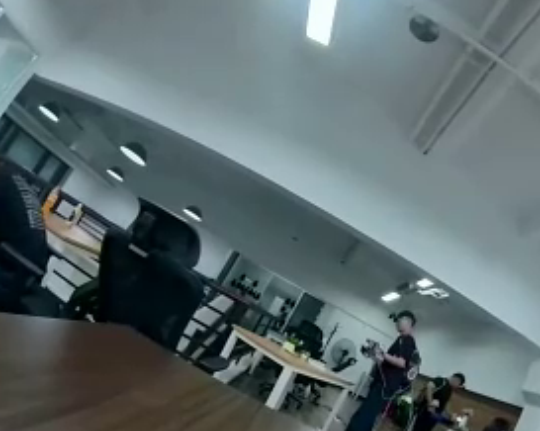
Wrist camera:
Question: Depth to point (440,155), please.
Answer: It's 298.6 centimetres away.

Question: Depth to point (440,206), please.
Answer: It's 288.8 centimetres away.

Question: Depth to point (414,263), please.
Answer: It's 269.2 centimetres away.

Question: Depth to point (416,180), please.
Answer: It's 300.2 centimetres away.

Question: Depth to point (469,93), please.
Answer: It's 219.5 centimetres away.

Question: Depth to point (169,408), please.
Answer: It's 45.3 centimetres away.

